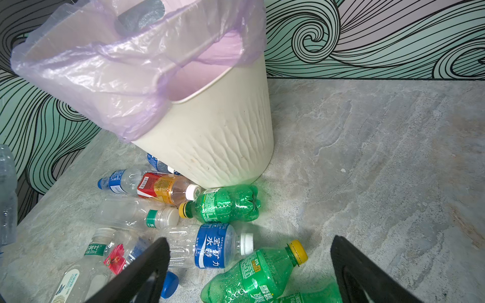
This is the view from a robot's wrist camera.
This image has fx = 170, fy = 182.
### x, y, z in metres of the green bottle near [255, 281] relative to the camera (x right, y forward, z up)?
0.007, 0.229, -0.167

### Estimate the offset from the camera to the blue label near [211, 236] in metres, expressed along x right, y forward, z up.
-0.060, 0.271, -0.130

